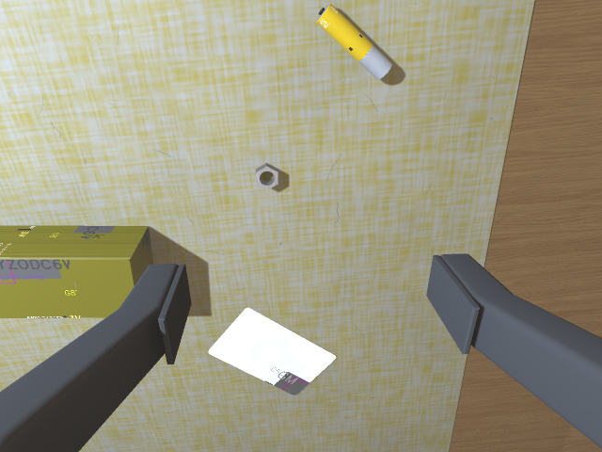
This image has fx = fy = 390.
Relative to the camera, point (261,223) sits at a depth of 25 cm.
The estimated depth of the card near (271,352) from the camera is 30 cm.
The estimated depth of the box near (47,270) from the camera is 20 cm.
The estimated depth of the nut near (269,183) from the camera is 23 cm.
